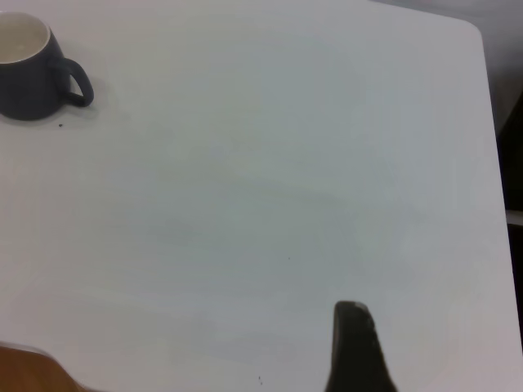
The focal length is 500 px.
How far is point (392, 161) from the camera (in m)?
0.591
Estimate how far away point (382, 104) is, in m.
0.637
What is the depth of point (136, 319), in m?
0.466
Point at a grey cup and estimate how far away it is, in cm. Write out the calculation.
Position in the image: (29, 69)
Opposite edges: (46, 24), (46, 117)
Apparent span = 117 − 24 = 93 px
Real span ≈ 10.0 cm
Depth = focal length × real span / apparent span = 500 × 10.0 / 93 = 53.8 cm
